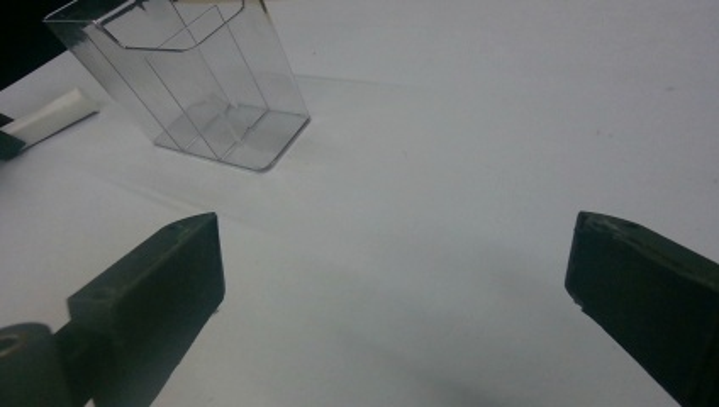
Query: Tell me if point (x=641, y=151) is farther away than point (x=494, y=34).
Result: No
Query: how far away is point (x=404, y=56) from point (x=197, y=148)
A rough figure will do.
Result: 170 millimetres
Query: Could you estimate how far point (x=197, y=148) is from the camera? A rough figure will do.
Result: 257 millimetres
